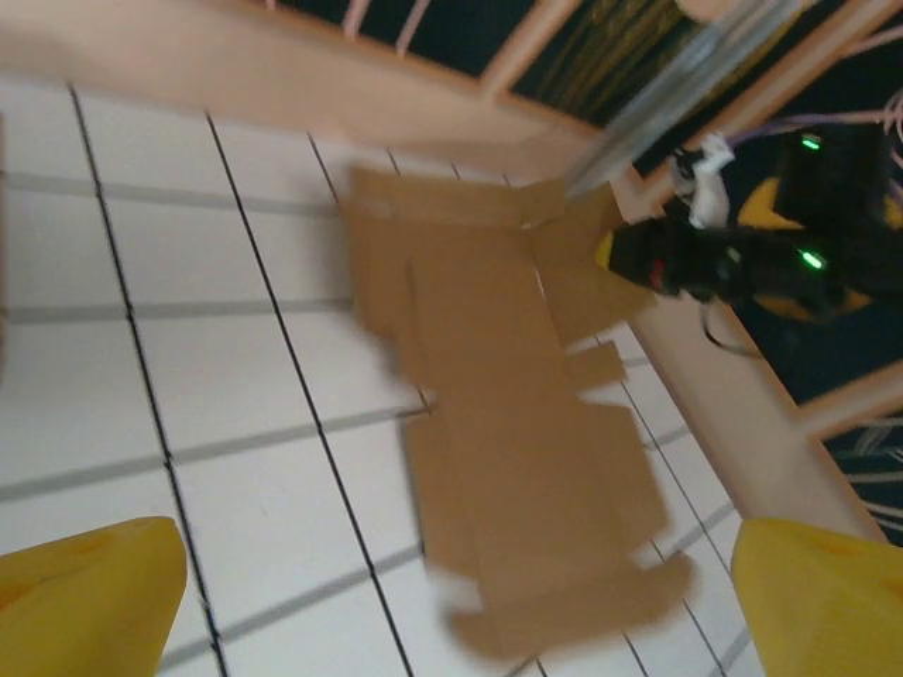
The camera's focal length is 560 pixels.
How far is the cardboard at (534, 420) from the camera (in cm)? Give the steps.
Physical size ≈ 43.4 cm
Endpoints: (471, 184), (593, 636)
Size in the image = √((593 − 471)² + (636 − 184)²) = 468 px
Depth = focal length × physical size / size in the image = 560 × 43.4 / 468 = 51.9 cm
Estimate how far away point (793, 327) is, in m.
0.651
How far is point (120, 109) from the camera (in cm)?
42.7
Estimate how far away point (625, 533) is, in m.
0.472
